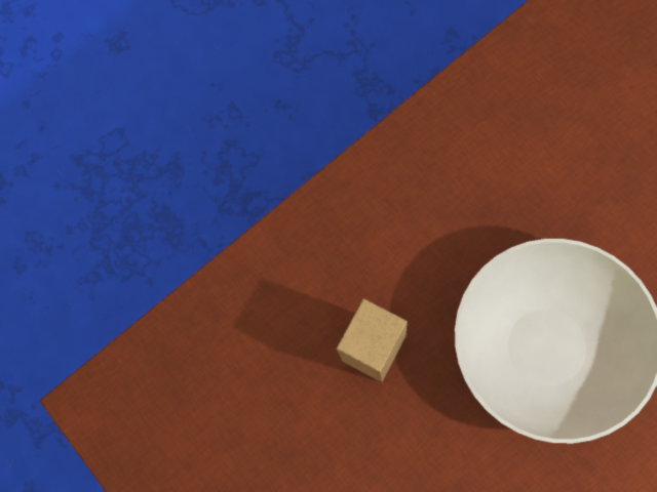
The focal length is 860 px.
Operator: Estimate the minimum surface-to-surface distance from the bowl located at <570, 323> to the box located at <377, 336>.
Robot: 40 millimetres.
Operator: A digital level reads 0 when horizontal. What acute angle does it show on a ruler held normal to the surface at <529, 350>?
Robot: 90 deg.
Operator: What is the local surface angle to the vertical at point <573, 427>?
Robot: 30 deg.
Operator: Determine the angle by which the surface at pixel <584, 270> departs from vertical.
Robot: 33 deg.
